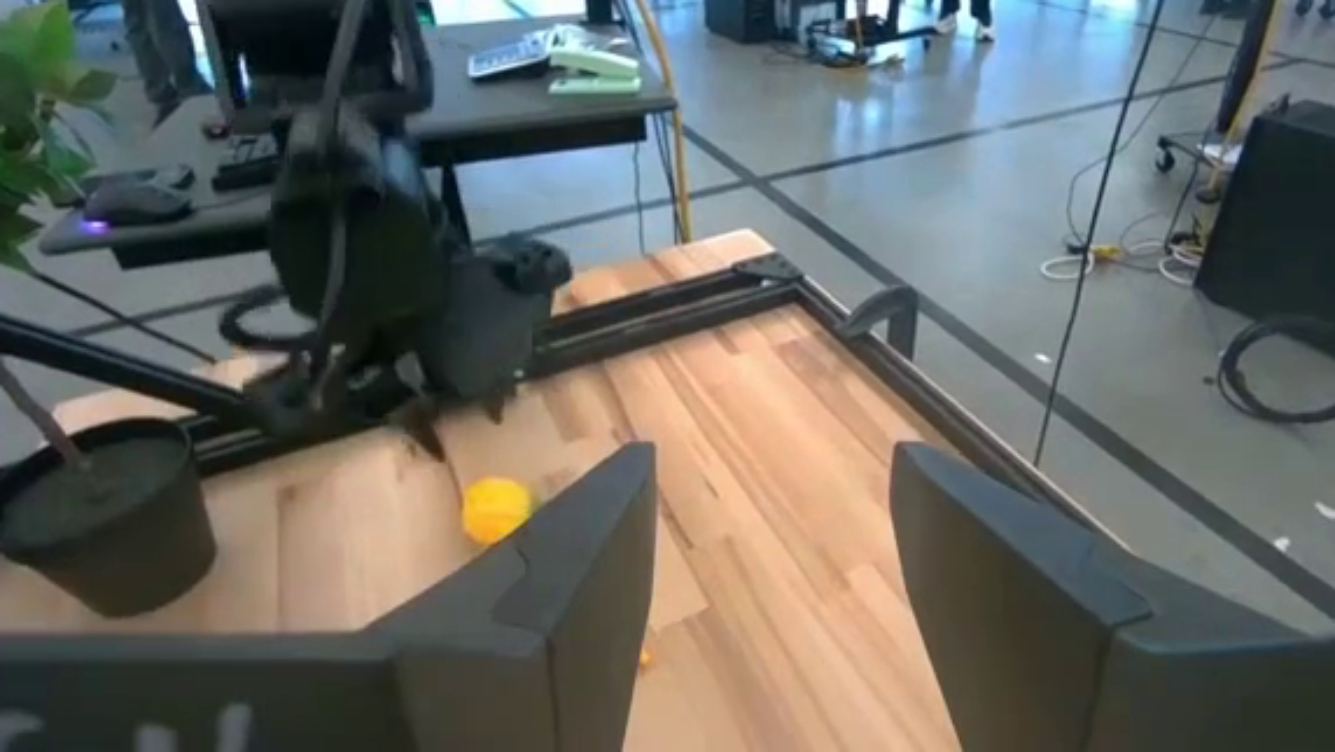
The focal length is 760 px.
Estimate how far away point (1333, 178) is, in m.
1.919
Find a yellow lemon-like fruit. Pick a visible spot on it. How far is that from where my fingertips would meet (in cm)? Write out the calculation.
Where the fingertips would meet: at (785, 465), depth ≈ 10.9 cm
Yellow lemon-like fruit: at (498, 498), depth ≈ 55.1 cm
Forward = object depth - fingertip depth = 55.1 - 10.9 = 44.2 cm
Right of the fingertips ≈ -16.7 cm
Down from the fingertips ≈ 10.0 cm
Distance = √(forward² + right² + down²) = √(44.2² + (-16.7)² + 10.0²) = 48.3 cm
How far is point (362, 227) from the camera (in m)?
0.290
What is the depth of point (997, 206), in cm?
294.5
